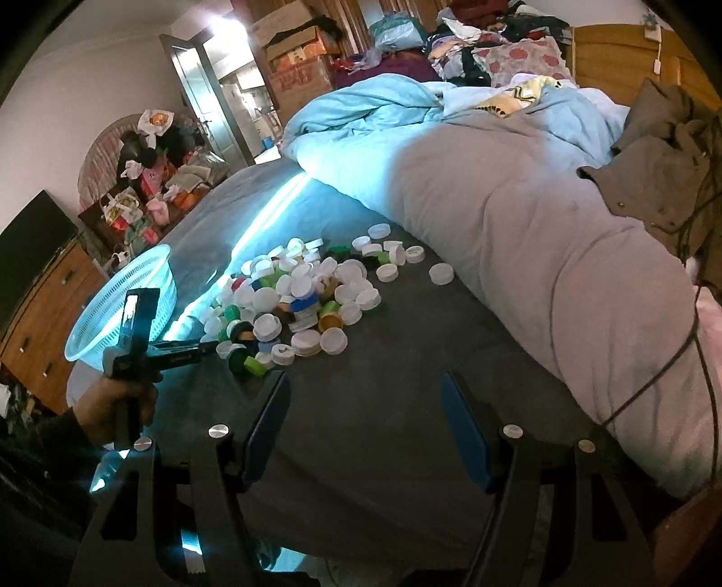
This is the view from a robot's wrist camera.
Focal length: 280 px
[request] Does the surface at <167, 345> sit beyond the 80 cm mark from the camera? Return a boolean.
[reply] false
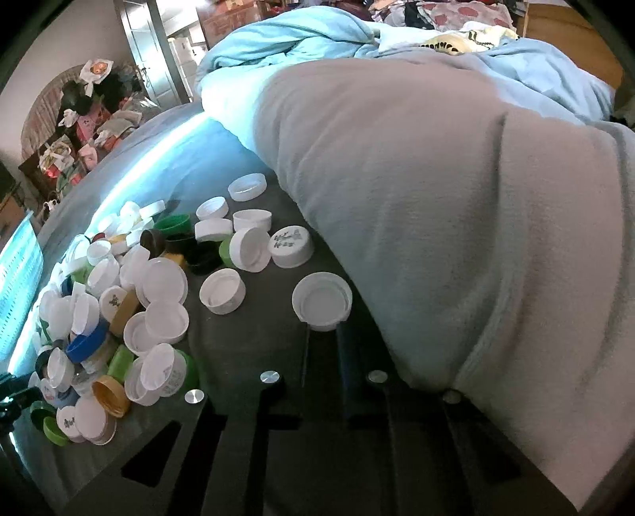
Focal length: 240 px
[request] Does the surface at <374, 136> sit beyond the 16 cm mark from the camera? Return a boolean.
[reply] false
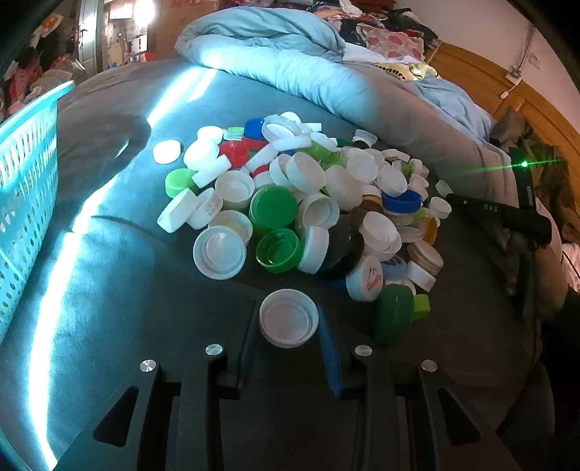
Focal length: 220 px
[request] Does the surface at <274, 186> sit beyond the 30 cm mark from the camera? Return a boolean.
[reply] false
